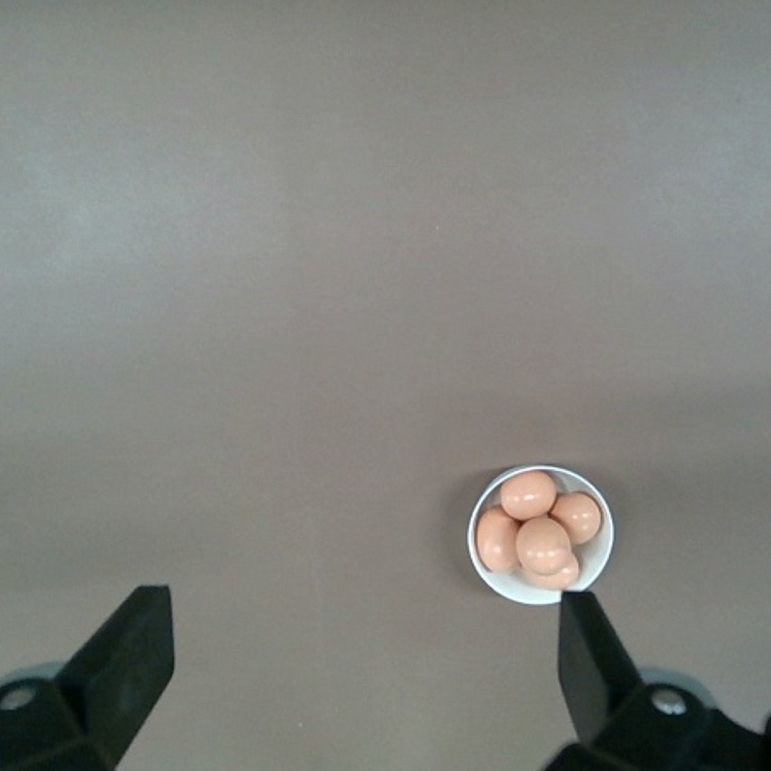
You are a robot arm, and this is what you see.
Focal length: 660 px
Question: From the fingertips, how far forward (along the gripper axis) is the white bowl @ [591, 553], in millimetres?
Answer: 367

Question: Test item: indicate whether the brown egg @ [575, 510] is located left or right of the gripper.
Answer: right

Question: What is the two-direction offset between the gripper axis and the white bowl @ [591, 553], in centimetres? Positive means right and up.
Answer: [16.0, -14.1]

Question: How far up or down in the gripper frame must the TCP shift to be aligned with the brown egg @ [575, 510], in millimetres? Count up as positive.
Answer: -100

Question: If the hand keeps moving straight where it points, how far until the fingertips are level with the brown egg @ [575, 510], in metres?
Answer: 0.355

